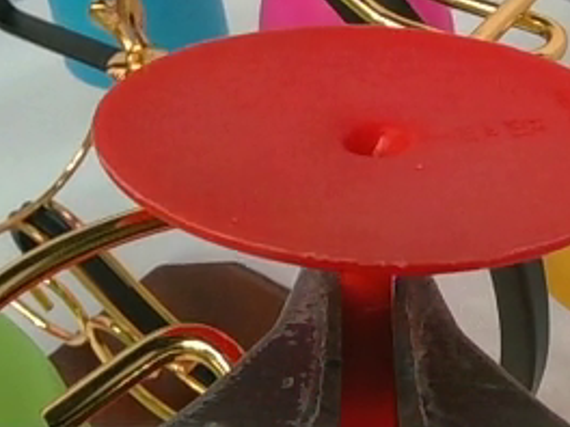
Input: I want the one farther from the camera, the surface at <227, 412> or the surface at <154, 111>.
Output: The surface at <154, 111>
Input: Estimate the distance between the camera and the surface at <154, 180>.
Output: 10.7 centimetres
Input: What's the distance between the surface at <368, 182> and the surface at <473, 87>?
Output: 3.0 centimetres
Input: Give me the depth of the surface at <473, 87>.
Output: 12.7 centimetres
